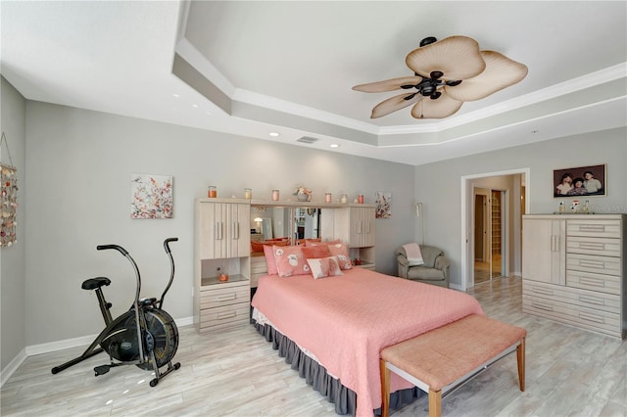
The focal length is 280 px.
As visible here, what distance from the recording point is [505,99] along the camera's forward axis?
139 inches

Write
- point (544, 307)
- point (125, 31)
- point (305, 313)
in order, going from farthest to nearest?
point (544, 307)
point (305, 313)
point (125, 31)

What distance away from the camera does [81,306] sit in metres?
3.08

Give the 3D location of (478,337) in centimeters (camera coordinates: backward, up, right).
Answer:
(-215, -100, 128)

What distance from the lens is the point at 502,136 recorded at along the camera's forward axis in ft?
13.4

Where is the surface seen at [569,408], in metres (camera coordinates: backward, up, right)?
(-2.12, -1.53, 1.95)

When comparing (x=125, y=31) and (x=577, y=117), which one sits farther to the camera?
(x=577, y=117)

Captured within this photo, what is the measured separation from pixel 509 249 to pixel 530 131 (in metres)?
3.76

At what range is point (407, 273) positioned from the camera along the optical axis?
5.11 metres

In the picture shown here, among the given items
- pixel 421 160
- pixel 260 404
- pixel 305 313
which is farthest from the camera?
pixel 421 160

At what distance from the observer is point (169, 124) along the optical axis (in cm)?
359

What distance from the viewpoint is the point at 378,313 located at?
2324 millimetres

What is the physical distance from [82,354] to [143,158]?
2.17m

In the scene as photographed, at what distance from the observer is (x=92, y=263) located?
312cm

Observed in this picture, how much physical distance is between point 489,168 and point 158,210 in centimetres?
541

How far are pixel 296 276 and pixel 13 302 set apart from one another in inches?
109

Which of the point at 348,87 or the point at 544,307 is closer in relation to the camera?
the point at 348,87

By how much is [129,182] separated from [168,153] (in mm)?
582

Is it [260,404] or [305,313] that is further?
[305,313]

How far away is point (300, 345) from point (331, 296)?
0.55m

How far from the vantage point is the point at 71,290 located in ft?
9.97

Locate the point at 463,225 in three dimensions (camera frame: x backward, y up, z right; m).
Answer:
(-5.38, -0.33, 2.92)

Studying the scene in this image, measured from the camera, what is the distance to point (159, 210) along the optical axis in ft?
11.4
